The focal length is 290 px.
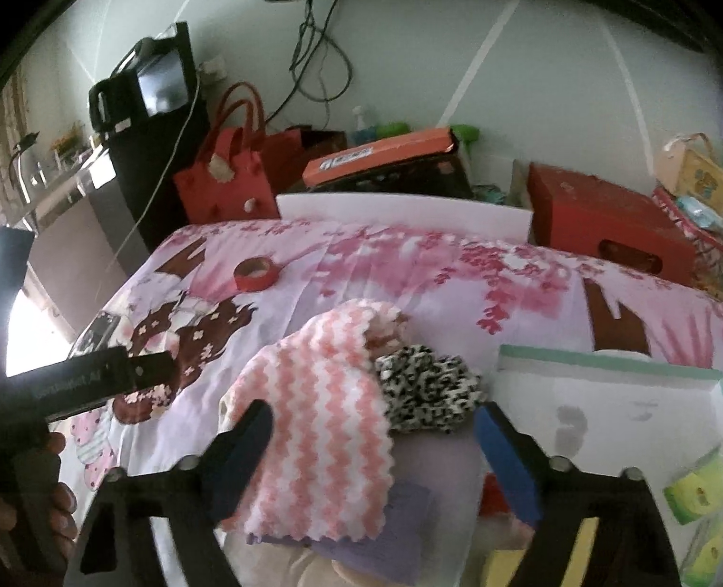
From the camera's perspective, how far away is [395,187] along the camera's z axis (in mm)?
429

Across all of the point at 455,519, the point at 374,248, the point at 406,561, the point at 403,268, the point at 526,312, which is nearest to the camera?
the point at 406,561

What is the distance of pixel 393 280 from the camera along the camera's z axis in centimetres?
30.8

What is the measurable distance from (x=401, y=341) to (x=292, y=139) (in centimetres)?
46.5

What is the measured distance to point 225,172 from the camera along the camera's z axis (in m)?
0.499

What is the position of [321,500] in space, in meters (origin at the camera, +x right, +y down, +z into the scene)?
(-0.020, 0.097, 0.112)

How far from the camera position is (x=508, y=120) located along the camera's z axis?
0.494 m

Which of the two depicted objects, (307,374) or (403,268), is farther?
(403,268)

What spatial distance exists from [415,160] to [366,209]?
10.5 centimetres

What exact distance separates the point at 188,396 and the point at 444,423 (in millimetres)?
218

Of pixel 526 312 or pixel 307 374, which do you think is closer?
pixel 307 374

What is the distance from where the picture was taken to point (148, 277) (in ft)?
1.226

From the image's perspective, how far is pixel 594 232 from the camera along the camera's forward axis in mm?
337

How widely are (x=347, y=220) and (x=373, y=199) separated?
5.4cm

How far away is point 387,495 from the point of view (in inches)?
4.62

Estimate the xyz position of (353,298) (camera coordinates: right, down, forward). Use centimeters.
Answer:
(-0.8, 0.5, 29.4)

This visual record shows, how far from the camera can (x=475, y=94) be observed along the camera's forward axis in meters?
0.487

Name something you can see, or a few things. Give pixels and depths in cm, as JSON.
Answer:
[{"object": "white board", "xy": [405, 211], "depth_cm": 40.5}, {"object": "pink-and-white zigzag cloth", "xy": [319, 415], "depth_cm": 15.4}, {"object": "black-and-white spotted cloth", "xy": [428, 387], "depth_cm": 18.0}, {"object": "purple cloth", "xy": [390, 548], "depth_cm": 10.0}, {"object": "cartoon-print sheet", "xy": [414, 282], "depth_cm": 30.1}, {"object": "orange box", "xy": [385, 158], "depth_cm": 37.1}]
